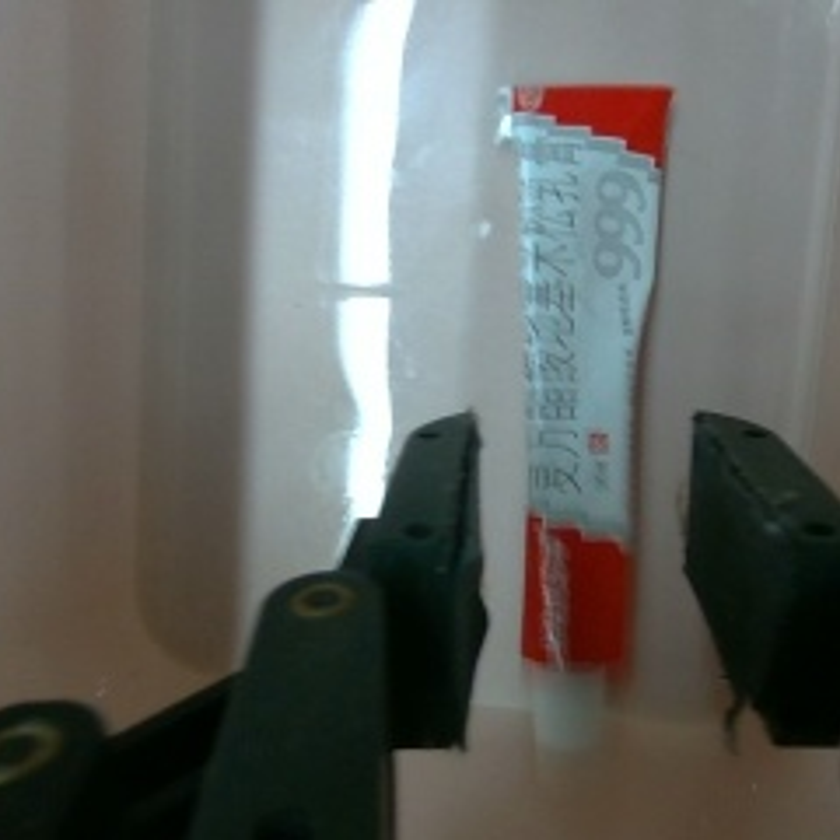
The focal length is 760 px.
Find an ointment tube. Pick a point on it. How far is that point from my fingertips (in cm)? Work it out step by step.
Where the fingertips would meet: pixel (589, 471), depth ≈ 11.4 cm
Ointment tube: pixel (586, 404), depth ≈ 15.7 cm
Ahead = object depth - fingertip depth = 15.7 - 11.4 = 4.3 cm
Right of the fingertips ≈ 0.3 cm
Down from the fingertips ≈ -1.1 cm
Distance = √(ahead² + right² + down²) = √(4.3² + 0.3² + (-1.1)²) = 4.4 cm
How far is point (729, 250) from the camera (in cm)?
15.7
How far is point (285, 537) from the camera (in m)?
0.170
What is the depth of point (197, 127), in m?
0.161
